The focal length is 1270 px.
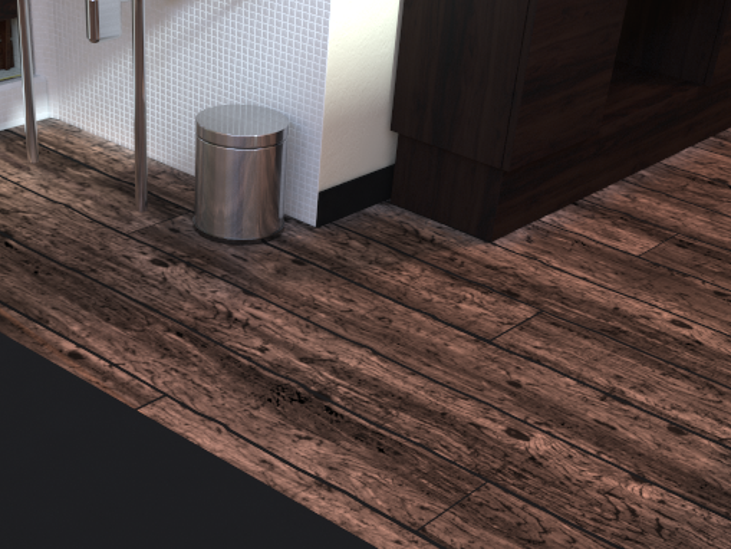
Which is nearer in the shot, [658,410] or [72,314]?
[658,410]

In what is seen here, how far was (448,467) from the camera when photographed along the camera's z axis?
7.47 ft

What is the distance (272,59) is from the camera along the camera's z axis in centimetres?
306

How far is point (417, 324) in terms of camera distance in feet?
9.01

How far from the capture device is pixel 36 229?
119 inches

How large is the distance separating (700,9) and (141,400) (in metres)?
2.14

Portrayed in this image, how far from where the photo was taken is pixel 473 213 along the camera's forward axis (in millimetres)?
3157

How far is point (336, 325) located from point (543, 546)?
2.61 feet

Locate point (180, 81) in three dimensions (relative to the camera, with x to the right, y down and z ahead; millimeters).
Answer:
(-475, -493, 3295)

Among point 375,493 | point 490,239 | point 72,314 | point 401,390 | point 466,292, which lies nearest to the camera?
point 375,493

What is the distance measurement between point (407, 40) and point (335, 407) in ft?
3.48

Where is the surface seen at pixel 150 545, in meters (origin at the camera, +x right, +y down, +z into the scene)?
(-0.14, 0.18, 0.81)

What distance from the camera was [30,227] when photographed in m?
3.03

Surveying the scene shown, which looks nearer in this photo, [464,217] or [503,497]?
[503,497]

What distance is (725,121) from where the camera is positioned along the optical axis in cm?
402

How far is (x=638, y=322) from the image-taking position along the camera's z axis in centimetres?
283

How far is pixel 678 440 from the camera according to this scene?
7.92 ft

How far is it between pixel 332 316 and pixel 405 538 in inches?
29.8

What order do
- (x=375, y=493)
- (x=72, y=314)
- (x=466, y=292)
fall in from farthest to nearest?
(x=466, y=292) → (x=72, y=314) → (x=375, y=493)

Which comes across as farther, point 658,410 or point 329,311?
point 329,311

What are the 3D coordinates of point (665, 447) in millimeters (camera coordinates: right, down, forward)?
(566, 327, 2387)

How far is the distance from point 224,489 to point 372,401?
5.21 ft

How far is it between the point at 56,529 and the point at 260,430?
152 centimetres
